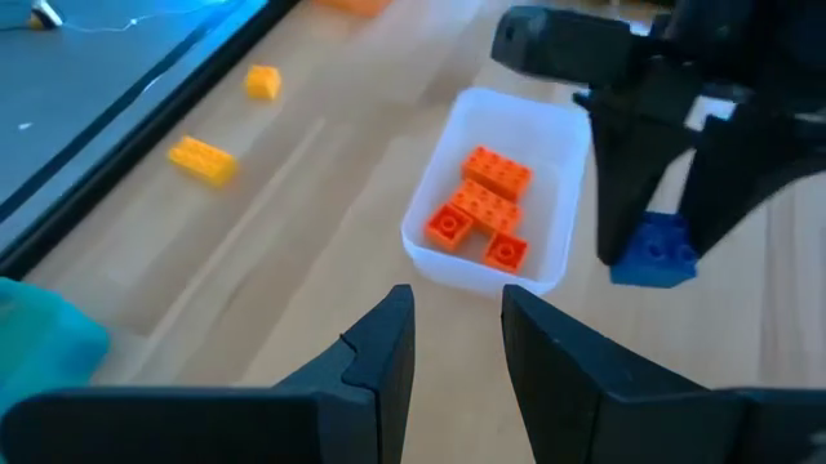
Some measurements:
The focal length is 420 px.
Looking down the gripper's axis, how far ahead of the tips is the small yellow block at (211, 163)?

33.0 centimetres

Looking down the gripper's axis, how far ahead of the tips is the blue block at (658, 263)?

8.4 centimetres

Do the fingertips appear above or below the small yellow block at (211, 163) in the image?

below

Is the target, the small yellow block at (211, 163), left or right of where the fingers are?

left

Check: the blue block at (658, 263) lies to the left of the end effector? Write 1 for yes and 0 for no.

0

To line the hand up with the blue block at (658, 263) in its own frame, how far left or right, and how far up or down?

right 10.4 centimetres, down 2.3 centimetres

